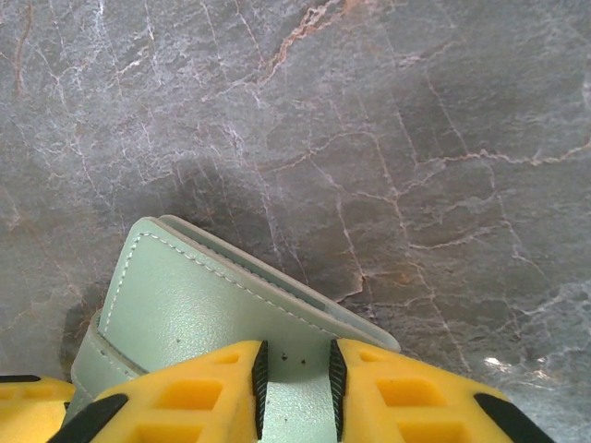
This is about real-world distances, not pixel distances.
the spot at [218, 396] → the spot at [548, 242] length:
77 mm
the spot at [190, 131] vs the spot at [218, 396] farther:
The spot at [190, 131]
range to the spot at [461, 81]:
78 mm
